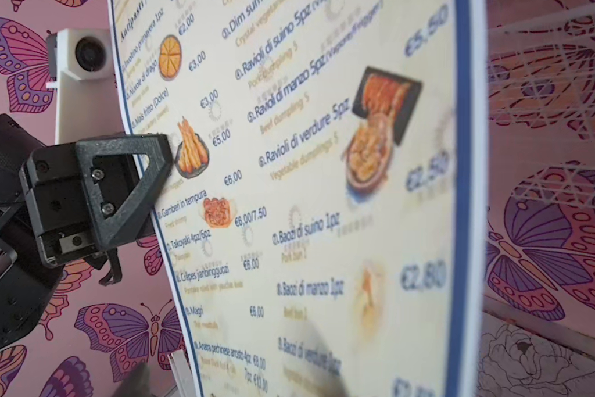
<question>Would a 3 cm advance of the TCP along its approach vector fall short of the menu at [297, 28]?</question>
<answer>yes</answer>
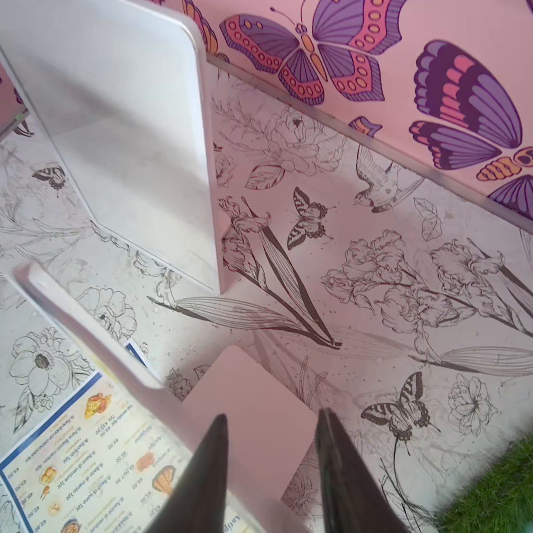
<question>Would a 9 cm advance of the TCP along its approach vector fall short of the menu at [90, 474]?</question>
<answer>yes</answer>
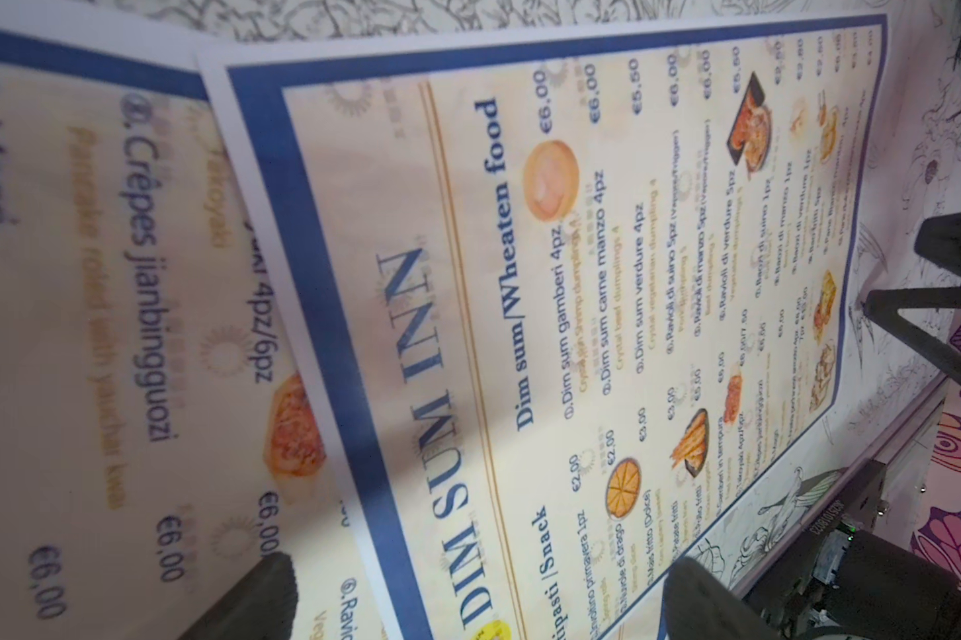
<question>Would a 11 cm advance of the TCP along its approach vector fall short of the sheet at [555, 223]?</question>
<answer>no</answer>
